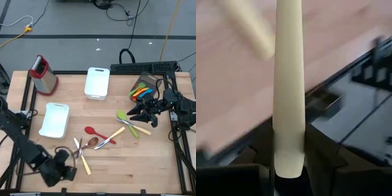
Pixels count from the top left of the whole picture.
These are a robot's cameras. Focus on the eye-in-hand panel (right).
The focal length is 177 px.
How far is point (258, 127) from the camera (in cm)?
25.9
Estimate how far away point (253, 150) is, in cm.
7.2
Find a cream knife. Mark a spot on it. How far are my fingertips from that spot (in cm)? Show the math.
Where the fingertips would meet: at (288, 130), depth ≈ 11.0 cm
Cream knife: at (288, 81), depth ≈ 9.3 cm
Ahead = object depth - fingertip depth = 9.3 - 11.0 = -1.7 cm
Right of the fingertips ≈ -0.2 cm
Down from the fingertips ≈ -2.8 cm
Total distance = √(ahead² + right² + down²) = √((-1.7)² + (-0.2)² + (-2.8)²) = 3.3 cm
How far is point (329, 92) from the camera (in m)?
0.283
